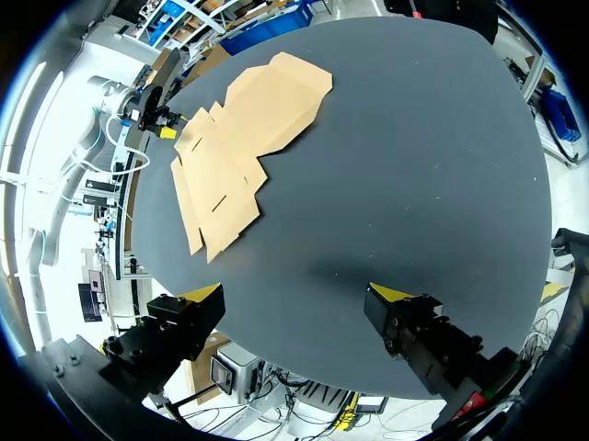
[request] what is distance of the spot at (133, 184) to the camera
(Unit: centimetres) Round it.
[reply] Roughly 108cm.
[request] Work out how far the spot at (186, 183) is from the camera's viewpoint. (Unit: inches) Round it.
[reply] Maybe 15in.
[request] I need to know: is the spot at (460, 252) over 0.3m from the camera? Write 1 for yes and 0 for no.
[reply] 0
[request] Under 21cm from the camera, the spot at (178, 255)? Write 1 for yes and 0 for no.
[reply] 0
